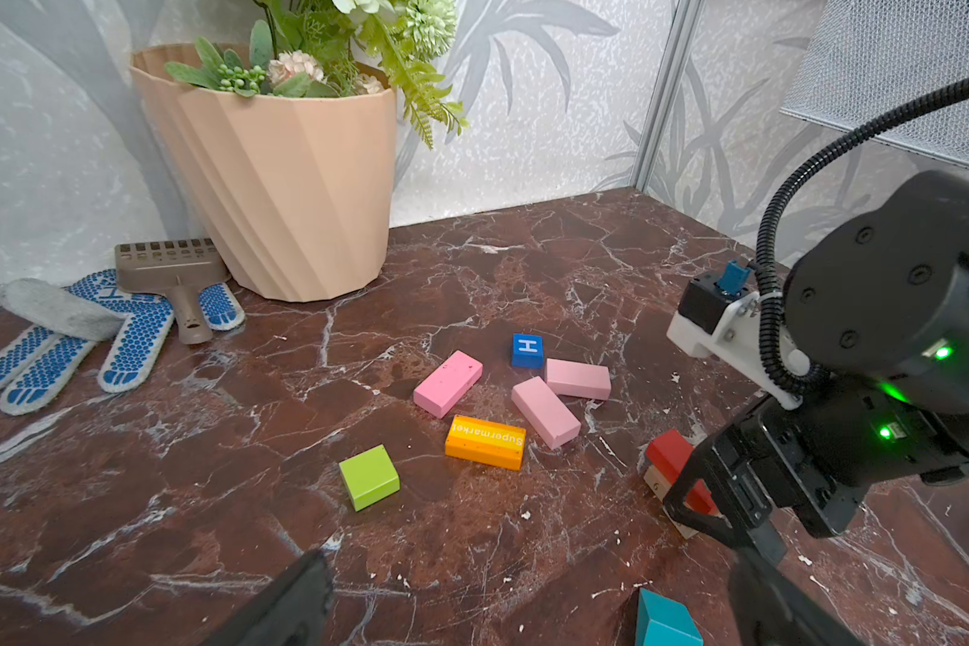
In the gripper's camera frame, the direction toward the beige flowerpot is up.
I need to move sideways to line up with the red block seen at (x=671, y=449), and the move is 11 centimeters right.
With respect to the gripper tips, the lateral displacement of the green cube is 11 centimeters left.
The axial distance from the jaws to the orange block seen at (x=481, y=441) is 18 centimeters.
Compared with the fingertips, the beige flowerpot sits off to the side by 19 centimeters left.
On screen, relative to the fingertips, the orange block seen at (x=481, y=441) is higher.
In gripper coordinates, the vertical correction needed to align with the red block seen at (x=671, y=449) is 12 centimeters down.
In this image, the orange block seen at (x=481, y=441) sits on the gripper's left.
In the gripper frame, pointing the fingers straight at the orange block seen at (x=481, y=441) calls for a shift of 3 centimeters left and 11 centimeters down.
